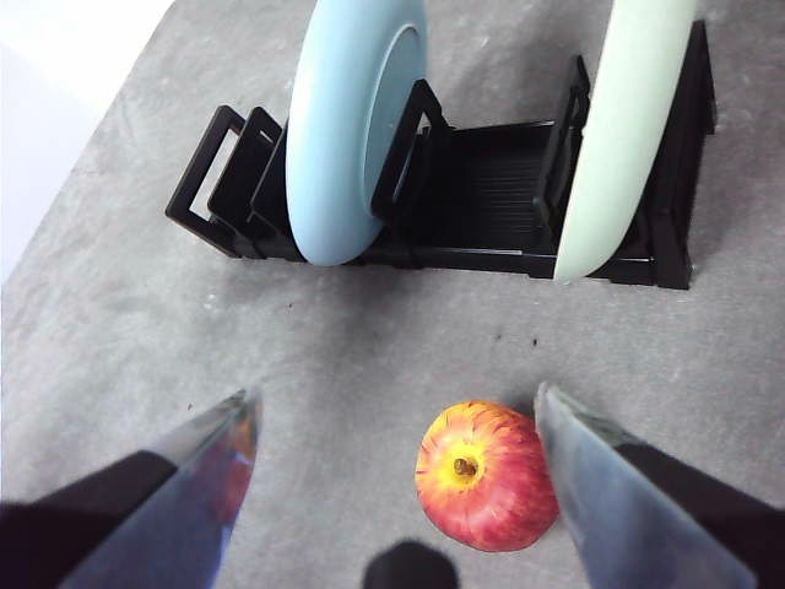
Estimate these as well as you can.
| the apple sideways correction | right 3.9 cm |
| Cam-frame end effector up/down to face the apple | down |
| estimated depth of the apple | 25.5 cm |
